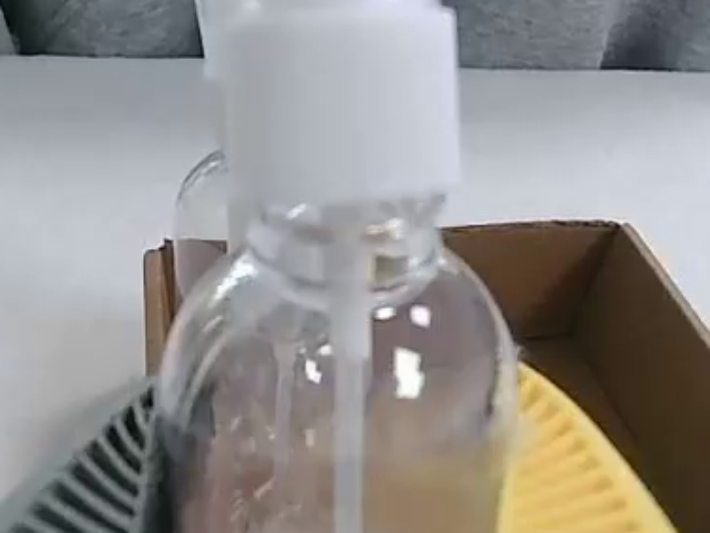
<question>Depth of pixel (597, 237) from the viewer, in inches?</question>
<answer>12.0 in.</answer>
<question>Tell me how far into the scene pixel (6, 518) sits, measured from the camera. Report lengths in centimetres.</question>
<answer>9.2 cm.</answer>
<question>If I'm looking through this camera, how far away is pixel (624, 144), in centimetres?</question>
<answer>45.4 cm.</answer>
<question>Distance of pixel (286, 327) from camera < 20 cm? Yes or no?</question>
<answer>Yes.</answer>
